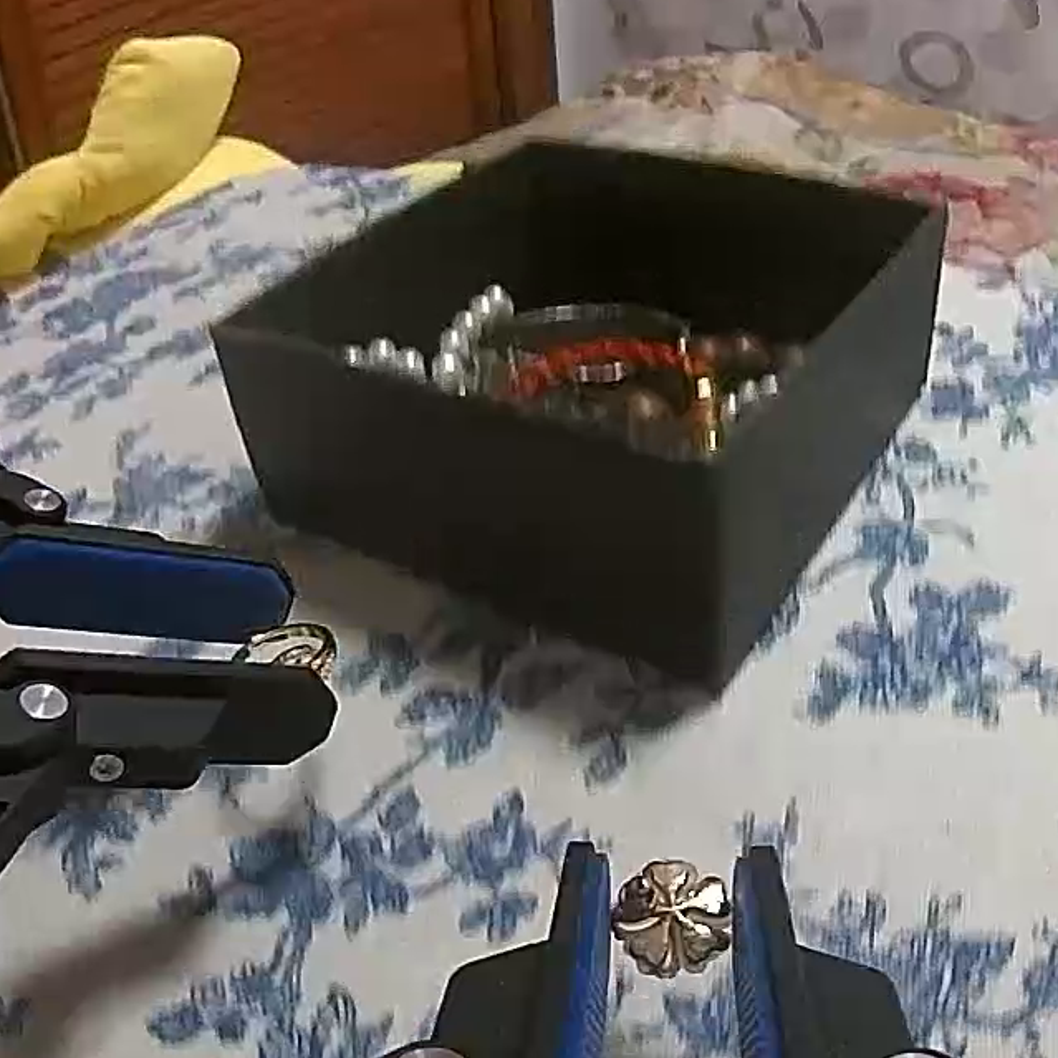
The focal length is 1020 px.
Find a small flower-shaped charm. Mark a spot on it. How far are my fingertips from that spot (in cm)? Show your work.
Where the fingertips would meet: pixel (678, 910), depth ≈ 12.9 cm
Small flower-shaped charm: pixel (671, 913), depth ≈ 12.0 cm
Ahead = object depth - fingertip depth = 12.0 - 12.9 = -0.9 cm
Right of the fingertips ≈ -0.1 cm
Down from the fingertips ≈ -0.2 cm
Straight-line distance = sqrt(ahead^2 + right^2 + down^2) = sqrt((-0.9)^2 + (-0.1)^2 + (-0.2)^2) = 0.9 cm
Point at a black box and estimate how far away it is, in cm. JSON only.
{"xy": [615, 547], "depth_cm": 18.0}
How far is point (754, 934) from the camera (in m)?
0.10
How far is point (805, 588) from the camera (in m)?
0.22
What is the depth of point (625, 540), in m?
0.18
